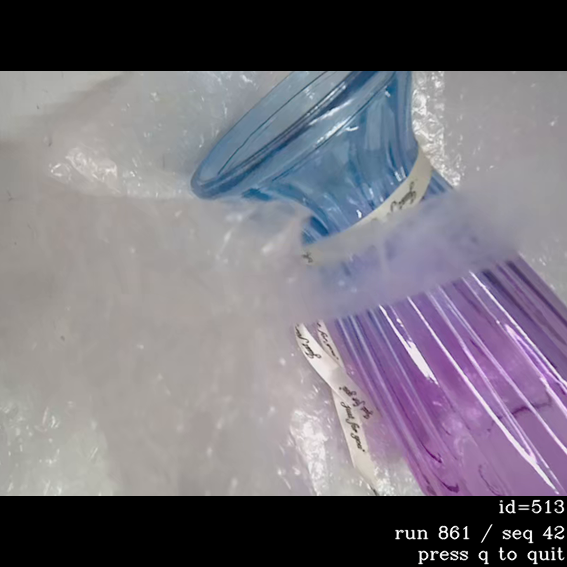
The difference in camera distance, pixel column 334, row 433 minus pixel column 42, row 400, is 7.3 centimeters.
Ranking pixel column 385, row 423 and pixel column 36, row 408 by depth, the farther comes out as pixel column 385, row 423.
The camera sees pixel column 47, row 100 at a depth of 16.8 centimeters.
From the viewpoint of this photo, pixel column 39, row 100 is 16.6 centimeters away.
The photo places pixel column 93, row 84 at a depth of 18.0 centimeters.
